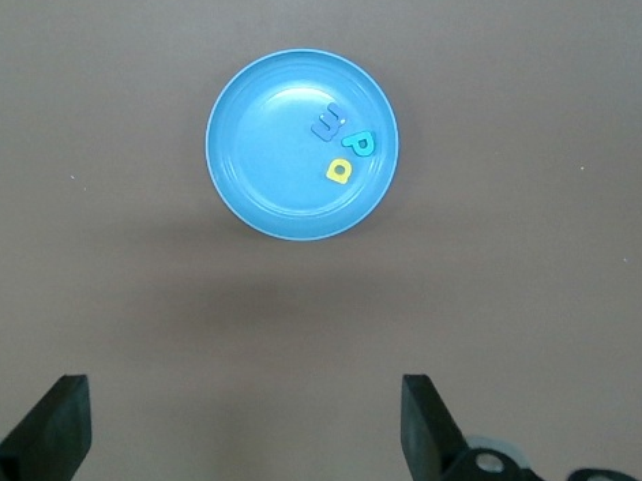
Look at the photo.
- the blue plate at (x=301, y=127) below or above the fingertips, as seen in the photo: above
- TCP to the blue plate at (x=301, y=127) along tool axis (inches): 15.8
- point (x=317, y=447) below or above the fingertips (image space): below
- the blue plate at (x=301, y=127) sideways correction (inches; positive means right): 1.2
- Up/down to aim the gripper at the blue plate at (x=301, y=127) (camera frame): up
